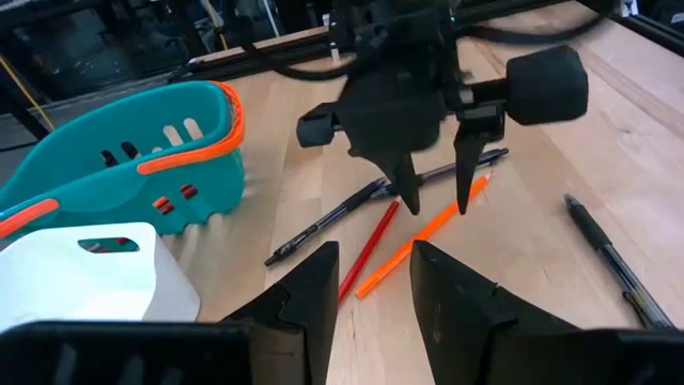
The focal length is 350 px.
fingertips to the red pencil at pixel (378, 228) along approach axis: 7.1 in
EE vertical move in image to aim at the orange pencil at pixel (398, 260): Down
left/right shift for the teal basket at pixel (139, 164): Left: 7.0 in
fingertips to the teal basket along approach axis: 6.9 in
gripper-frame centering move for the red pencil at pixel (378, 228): Right: 0.7 in; down: 3.0 in
